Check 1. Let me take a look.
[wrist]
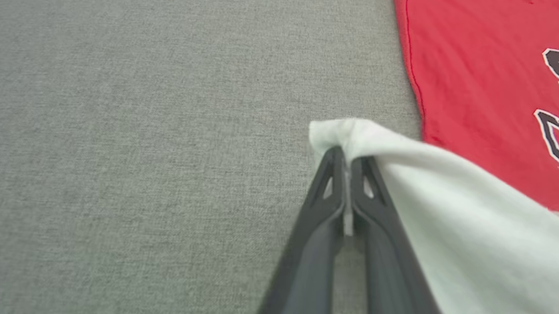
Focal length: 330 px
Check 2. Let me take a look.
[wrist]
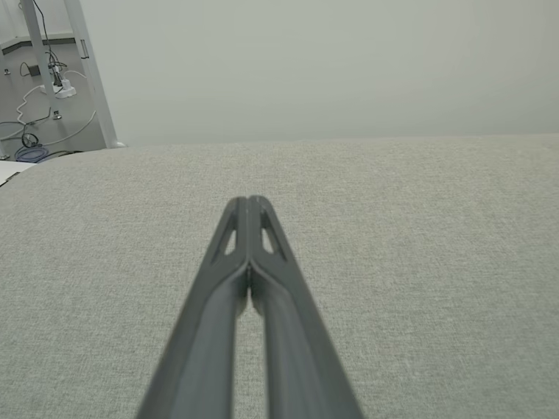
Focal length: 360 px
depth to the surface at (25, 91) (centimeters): 176
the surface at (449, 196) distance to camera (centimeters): 36
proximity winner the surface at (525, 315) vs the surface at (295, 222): surface at (525, 315)
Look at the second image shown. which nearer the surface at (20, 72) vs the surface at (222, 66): surface at (222, 66)
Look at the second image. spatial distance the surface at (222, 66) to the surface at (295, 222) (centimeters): 44
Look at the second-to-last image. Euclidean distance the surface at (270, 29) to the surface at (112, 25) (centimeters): 12
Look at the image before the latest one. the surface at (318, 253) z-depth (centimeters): 7
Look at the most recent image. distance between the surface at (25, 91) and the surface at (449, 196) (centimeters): 218
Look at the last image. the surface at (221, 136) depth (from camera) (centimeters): 73
